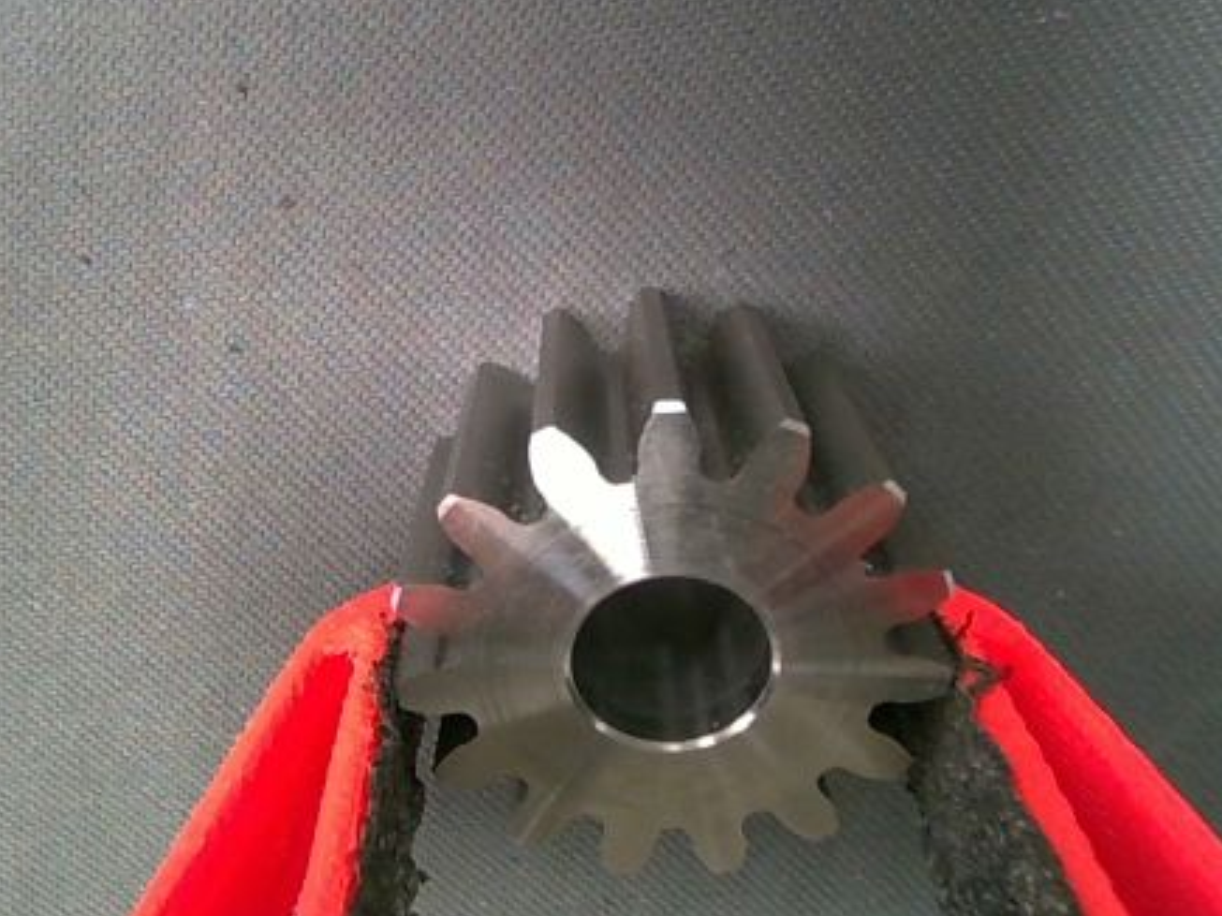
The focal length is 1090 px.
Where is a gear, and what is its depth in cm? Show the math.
Location: (672, 647)
Edge pixels: (405, 583), (948, 583)
Size in the image = 948 - 405 = 543 px
Physical size ≈ 4.0 cm
Distance from the camera = focal length * physical size / size in the image = 1090 * 4.0 / 543 = 8.0 cm
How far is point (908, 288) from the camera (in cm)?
9.4
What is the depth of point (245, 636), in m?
0.112
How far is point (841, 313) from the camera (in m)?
0.094
